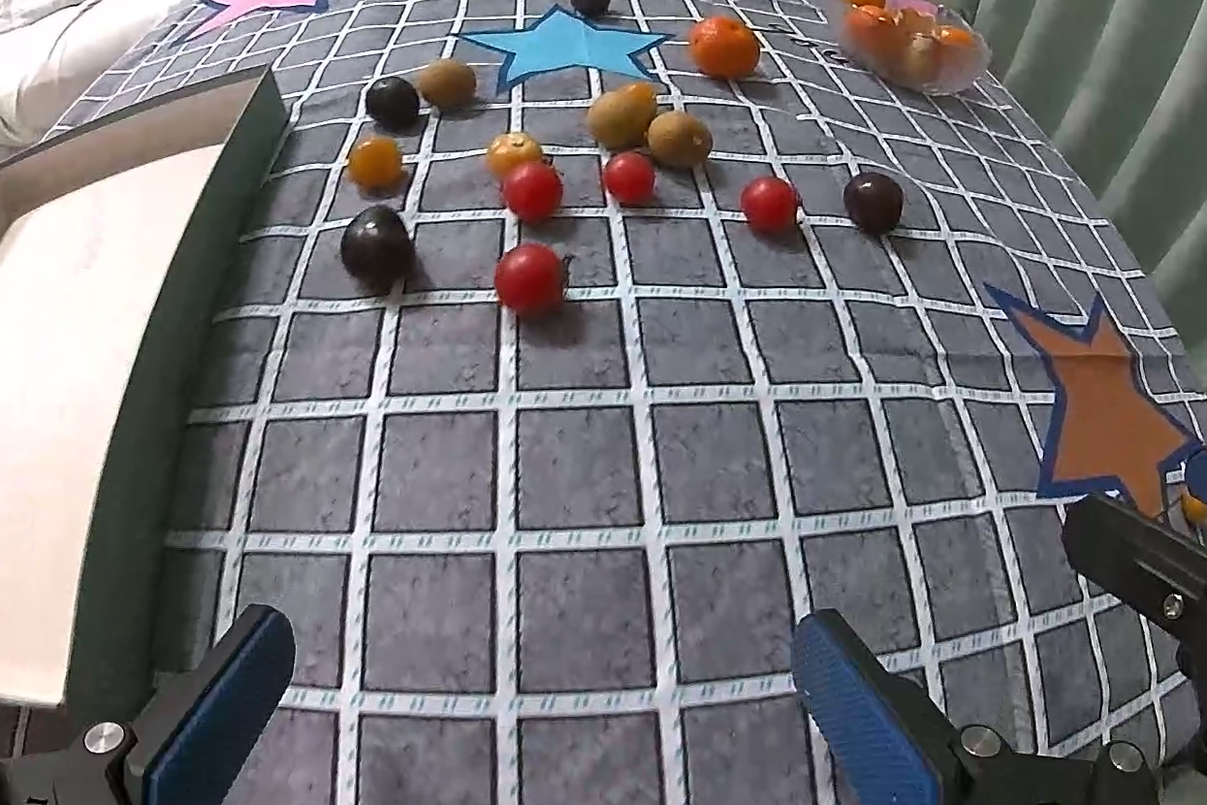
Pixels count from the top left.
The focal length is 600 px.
[INFO] width of the red cherry tomato at (530, 276) (cm): 2
